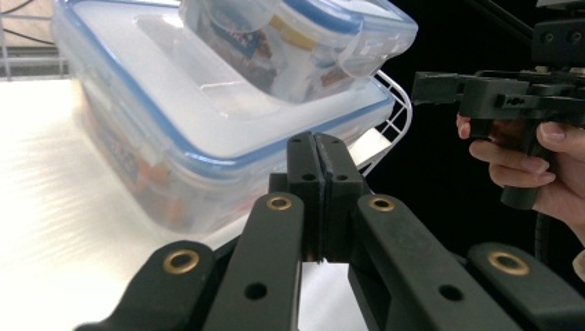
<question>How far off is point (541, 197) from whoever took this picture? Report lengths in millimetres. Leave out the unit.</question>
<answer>257</answer>
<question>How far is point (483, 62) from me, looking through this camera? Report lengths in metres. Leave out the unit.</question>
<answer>1.006</answer>
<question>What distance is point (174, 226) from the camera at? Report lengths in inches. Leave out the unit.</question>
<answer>5.6</answer>
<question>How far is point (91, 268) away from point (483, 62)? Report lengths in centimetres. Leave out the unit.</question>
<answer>121.0</answer>
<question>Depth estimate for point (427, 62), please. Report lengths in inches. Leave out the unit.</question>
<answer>44.1</answer>
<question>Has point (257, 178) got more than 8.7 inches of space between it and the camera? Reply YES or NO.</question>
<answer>NO.</answer>
